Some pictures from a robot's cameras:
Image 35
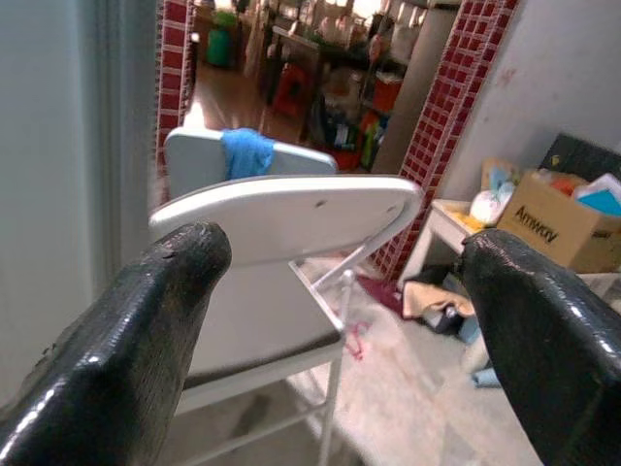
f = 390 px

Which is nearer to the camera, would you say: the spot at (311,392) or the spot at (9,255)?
the spot at (9,255)
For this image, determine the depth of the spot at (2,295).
29.7 centimetres
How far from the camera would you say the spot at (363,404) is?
114.3 centimetres
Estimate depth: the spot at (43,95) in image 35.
24.9 centimetres
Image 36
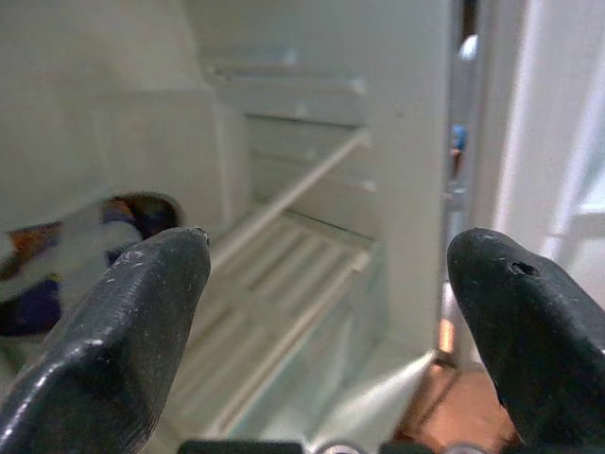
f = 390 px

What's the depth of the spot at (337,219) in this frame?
59.2 centimetres
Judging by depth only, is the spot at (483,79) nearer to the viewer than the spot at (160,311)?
no
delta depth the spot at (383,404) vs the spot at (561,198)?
26.9 centimetres
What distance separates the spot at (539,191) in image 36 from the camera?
37.6 centimetres
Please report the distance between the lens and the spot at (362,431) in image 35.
106.5 centimetres
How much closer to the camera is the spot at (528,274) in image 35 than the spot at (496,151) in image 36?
30.0 centimetres
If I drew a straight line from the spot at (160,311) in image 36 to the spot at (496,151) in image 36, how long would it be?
38.1 centimetres
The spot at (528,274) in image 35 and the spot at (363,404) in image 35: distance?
118.7 centimetres
